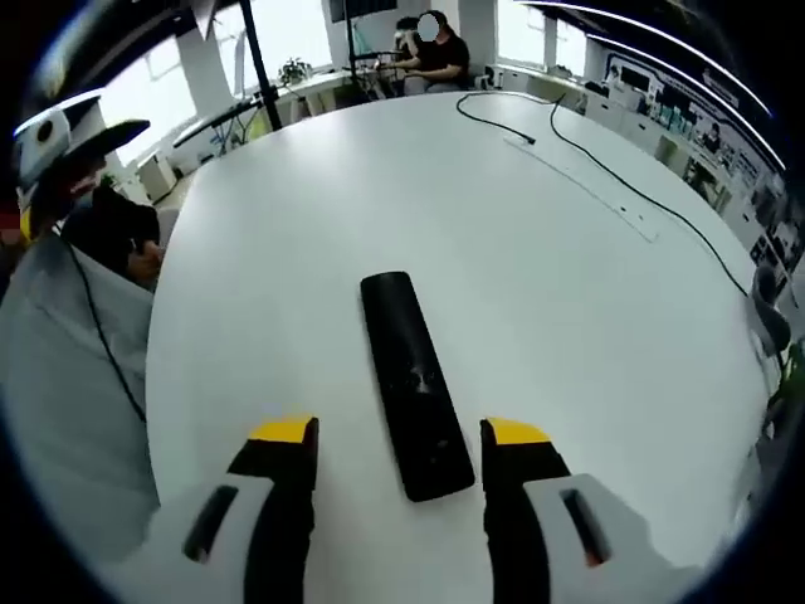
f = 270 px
Query: open gripper how much for the black remote control seen at (434, 464)?
Result: 3.7 cm
Query: Estimate depth: the black remote control seen at (434, 464).
Result: 11.5 cm
